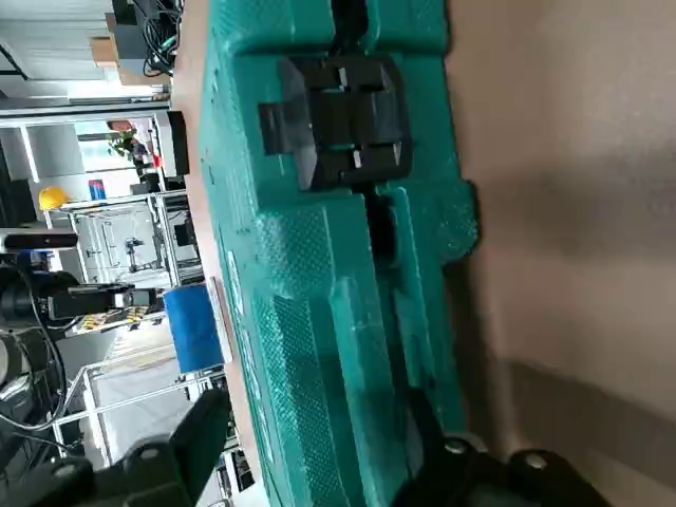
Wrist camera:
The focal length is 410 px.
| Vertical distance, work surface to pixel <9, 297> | 28.4 cm |
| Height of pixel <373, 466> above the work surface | 6.6 cm |
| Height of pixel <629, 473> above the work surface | 0.0 cm |
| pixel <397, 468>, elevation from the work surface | 5.7 cm |
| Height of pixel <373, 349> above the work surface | 5.8 cm |
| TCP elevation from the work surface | 7.6 cm |
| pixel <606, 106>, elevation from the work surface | 0.0 cm |
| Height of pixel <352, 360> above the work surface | 6.5 cm |
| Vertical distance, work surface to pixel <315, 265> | 7.3 cm |
